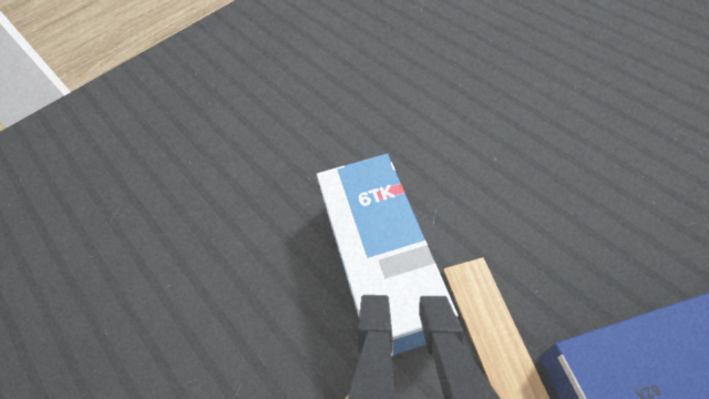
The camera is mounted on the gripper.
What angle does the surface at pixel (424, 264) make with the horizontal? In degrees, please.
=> 0 deg
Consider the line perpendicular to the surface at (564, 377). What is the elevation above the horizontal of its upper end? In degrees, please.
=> 0 deg
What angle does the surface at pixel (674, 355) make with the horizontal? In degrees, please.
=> 0 deg
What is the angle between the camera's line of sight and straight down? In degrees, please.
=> 33 deg
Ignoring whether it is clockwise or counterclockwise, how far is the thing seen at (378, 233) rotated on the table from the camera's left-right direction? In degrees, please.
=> 74 deg
